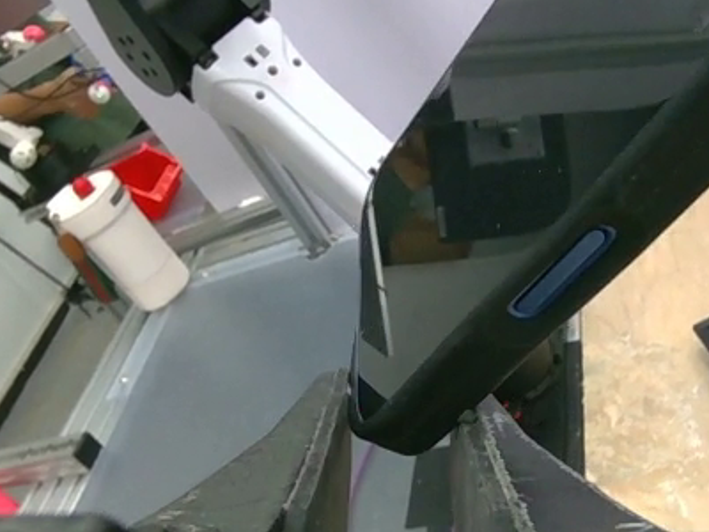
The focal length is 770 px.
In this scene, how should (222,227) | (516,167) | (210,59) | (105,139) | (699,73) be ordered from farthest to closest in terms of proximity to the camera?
1. (105,139)
2. (222,227)
3. (210,59)
4. (516,167)
5. (699,73)

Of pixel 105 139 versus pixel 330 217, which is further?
pixel 105 139

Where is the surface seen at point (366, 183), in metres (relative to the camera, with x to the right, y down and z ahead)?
(0.008, -0.051, 0.485)

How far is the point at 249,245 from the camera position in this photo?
97.2 cm

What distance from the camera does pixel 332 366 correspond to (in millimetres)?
709

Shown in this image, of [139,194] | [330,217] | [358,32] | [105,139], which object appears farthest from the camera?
[105,139]

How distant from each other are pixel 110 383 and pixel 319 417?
827 millimetres

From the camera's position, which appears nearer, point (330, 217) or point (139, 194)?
point (330, 217)

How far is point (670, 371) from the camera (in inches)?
20.56

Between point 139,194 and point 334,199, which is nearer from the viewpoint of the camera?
point 334,199

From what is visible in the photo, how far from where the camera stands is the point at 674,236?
0.62m

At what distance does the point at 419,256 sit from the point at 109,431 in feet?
2.48

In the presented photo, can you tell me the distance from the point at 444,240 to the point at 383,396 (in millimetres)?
27

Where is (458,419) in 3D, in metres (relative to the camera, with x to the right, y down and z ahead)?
(0.017, 0.025, 0.122)

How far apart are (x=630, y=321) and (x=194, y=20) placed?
0.38 meters

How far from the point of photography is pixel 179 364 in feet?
2.77

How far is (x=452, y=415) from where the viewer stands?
12.1cm

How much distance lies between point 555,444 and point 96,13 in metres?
0.41

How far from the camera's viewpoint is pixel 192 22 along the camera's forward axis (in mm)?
482

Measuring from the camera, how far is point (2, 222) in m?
2.98

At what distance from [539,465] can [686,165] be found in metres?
0.04

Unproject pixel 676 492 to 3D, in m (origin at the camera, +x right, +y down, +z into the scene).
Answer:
(0.198, 0.139, 0.455)

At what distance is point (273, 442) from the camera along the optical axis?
105 mm
